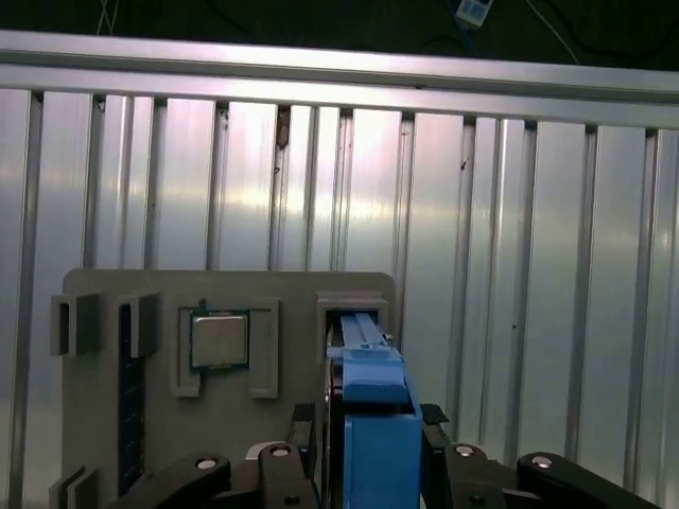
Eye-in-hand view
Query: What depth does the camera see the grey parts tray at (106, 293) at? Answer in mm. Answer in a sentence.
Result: The camera is separated from the grey parts tray at (106, 293) by 261 mm.
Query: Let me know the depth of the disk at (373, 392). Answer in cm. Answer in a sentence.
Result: The disk at (373, 392) appears at a camera distance of 10.7 cm.
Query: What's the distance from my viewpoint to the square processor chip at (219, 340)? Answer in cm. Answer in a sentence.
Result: Along the camera's viewing axis, the square processor chip at (219, 340) is 25.2 cm out.
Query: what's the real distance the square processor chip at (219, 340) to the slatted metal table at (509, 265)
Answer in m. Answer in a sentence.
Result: The vector from the square processor chip at (219, 340) to the slatted metal table at (509, 265) has a length of 0.189 m.
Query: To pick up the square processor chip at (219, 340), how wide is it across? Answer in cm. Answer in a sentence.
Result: Width-wise, the square processor chip at (219, 340) comes in at 3.3 cm.
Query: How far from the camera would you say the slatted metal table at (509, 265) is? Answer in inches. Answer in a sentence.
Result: Measured from the camera, the slatted metal table at (509, 265) is 10.7 in away.
